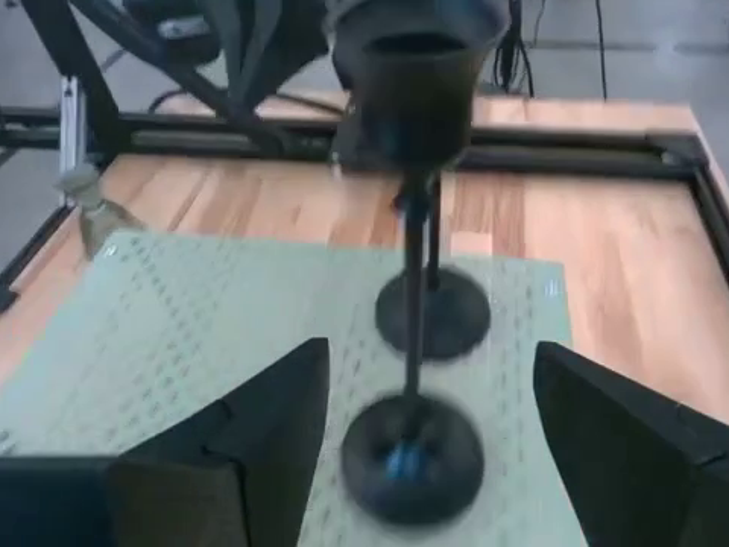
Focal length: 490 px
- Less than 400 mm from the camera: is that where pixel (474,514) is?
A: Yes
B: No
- A
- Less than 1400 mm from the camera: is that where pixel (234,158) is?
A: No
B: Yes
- B
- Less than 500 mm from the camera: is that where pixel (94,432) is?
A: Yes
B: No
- A
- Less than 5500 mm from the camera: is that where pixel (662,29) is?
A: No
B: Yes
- B
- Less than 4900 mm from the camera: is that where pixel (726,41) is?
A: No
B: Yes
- B
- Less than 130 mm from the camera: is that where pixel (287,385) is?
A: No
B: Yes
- B
